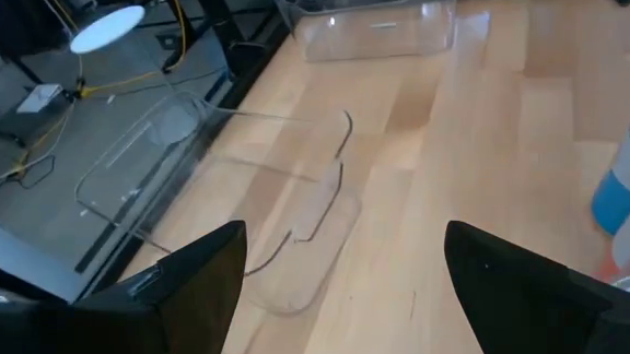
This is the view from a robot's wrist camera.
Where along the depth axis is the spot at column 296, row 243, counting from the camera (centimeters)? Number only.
35.9
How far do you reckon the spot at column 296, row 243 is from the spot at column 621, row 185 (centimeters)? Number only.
26.6
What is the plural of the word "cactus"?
The plural of "cactus" is "cacti" or "cactuses".
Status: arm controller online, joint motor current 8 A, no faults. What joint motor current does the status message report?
The joint motor current is 8 A.
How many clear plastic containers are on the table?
Two
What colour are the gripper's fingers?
Black
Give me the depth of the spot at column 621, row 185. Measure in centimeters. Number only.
25.6
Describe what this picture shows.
A gripper is held over a wooden tabletop with see-through plastic containers on it, with part of a blue and white object at the right edge and cables on the floor beyond the table.
